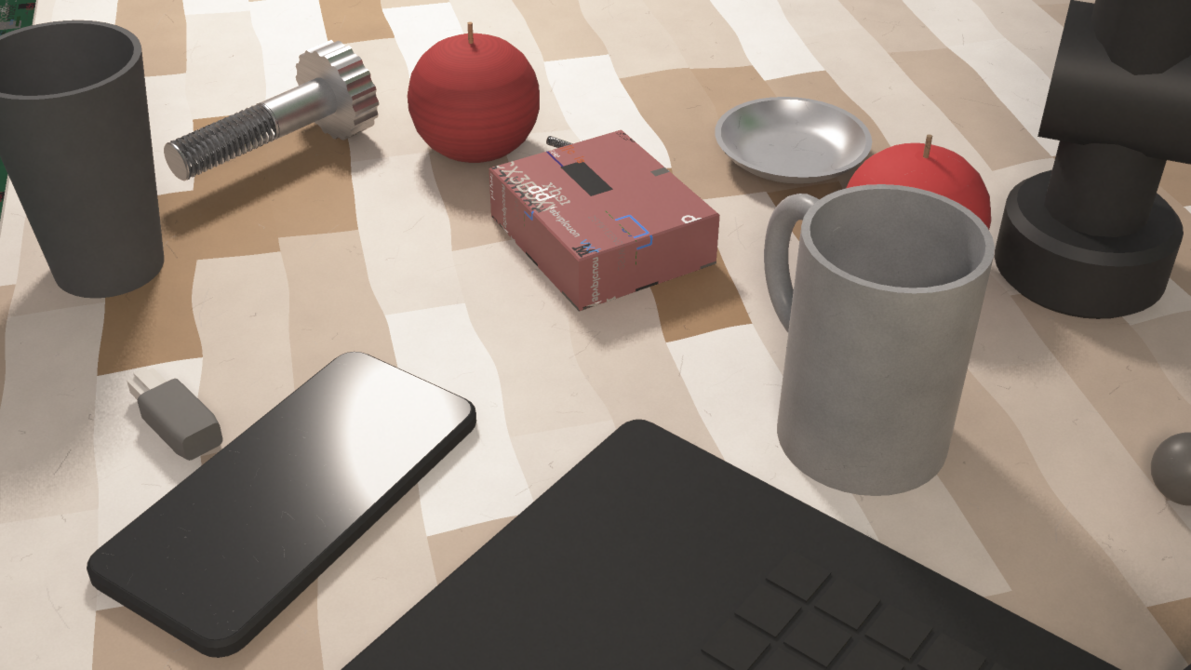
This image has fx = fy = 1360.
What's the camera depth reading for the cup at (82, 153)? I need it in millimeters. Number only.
547
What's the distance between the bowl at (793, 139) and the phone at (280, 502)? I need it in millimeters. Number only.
340
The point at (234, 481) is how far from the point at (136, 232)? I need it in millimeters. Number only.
146
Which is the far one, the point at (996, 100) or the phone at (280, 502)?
point at (996, 100)
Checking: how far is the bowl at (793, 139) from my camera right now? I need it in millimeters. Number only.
700
